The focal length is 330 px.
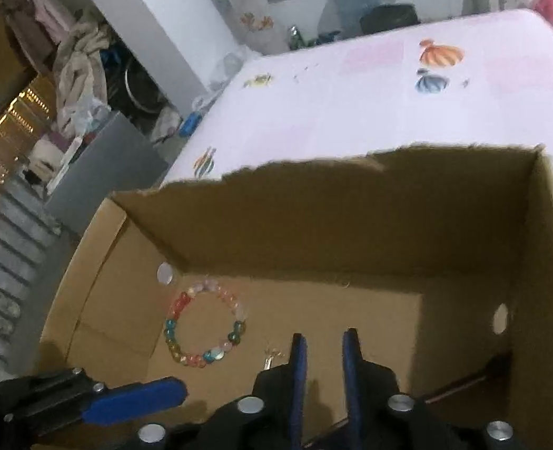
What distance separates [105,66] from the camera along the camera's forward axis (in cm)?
155.9

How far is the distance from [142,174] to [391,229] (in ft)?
5.021

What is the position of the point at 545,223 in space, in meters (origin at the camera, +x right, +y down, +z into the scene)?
(0.096, -0.004, 0.087)

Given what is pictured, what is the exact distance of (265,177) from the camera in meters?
0.165

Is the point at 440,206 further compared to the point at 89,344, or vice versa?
the point at 89,344

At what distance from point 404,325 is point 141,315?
0.218 meters

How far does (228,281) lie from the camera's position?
0.900 ft

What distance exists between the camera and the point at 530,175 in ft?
0.325

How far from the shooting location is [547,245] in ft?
0.274

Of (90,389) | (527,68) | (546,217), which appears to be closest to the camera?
(546,217)

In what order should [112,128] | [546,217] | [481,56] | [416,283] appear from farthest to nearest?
1. [112,128]
2. [481,56]
3. [416,283]
4. [546,217]

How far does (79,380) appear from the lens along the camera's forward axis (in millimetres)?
142

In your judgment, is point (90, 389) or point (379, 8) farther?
point (379, 8)

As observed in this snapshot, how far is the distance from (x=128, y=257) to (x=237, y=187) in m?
0.143

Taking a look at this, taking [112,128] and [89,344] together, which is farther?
[112,128]

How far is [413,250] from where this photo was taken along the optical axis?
0.570 feet

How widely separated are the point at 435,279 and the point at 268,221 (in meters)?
0.113

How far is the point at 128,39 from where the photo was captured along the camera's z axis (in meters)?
1.387

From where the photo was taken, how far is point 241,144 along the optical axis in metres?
0.407

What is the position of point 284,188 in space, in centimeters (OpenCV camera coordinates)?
(0.4, -1.9, 16.7)

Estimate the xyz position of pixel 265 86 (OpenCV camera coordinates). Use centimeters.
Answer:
(-2.3, -22.2, 48.6)

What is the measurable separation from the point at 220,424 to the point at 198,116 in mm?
1792

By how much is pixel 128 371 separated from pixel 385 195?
0.245 meters
